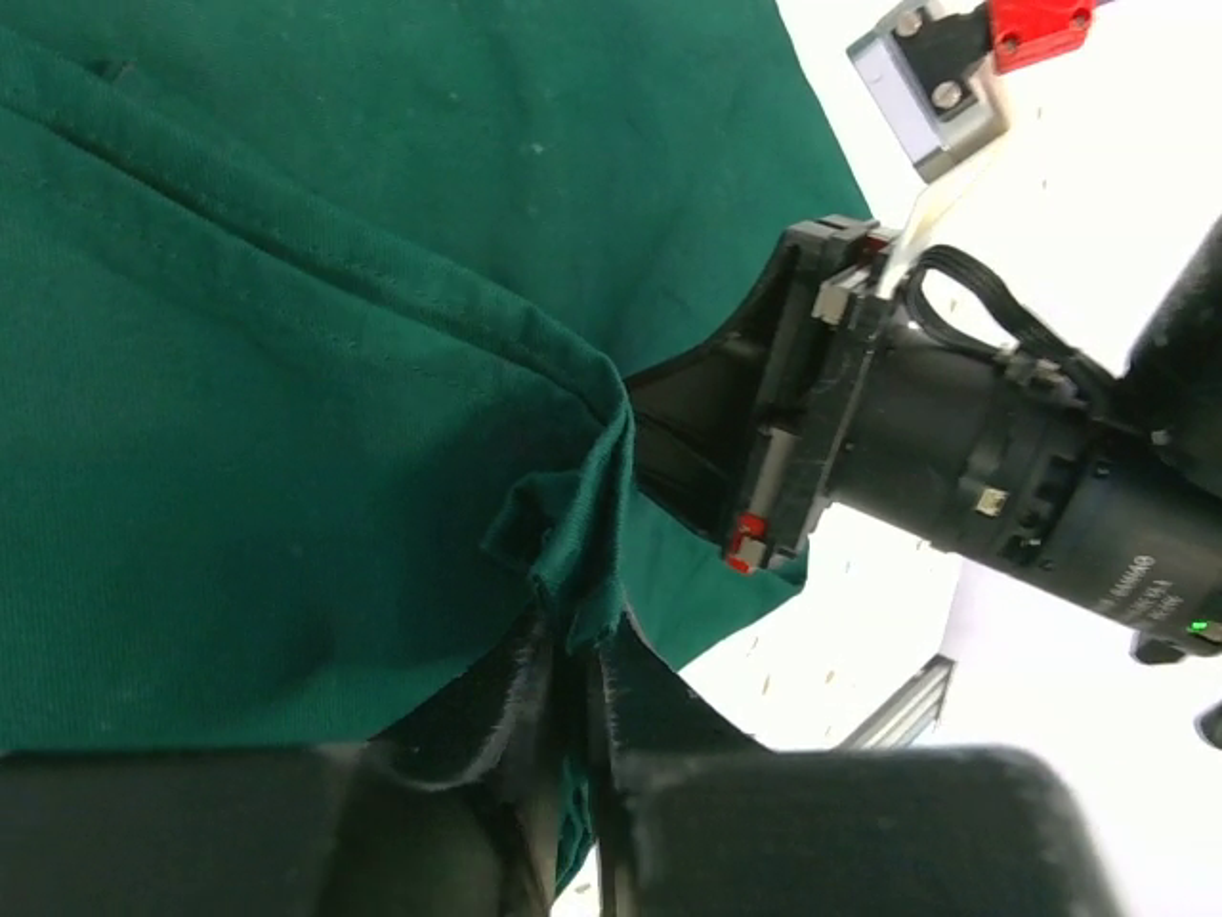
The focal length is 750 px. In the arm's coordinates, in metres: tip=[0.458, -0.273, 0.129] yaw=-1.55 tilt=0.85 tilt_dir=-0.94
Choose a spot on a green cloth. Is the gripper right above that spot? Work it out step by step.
Green cloth: pixel (346, 258)
Spot straight below the gripper: (380, 465)
Offset right in the image: about -0.002 m
Offset up in the image: about 0.055 m
Image right, in the arm's axes = (cos(yaw), sin(yaw)) = (cos(-1.55), sin(-1.55)) = (0.021, -1.000)
Image up, in the arm's axes = (-sin(yaw), cos(yaw)) = (1.000, 0.021)
Move = offset right * image right + offset up * image up = -0.002 * (0.021, -1.000) + 0.055 * (1.000, 0.021) = (0.055, 0.003) m
New position = tip + move = (0.458, -0.273) + (0.055, 0.003) = (0.513, -0.270) m
Length of the move = sqrt(0.055^2 + 0.003^2) = 0.055 m
Lined up (within 0.02 m)? 0.055 >= 0.02, so no
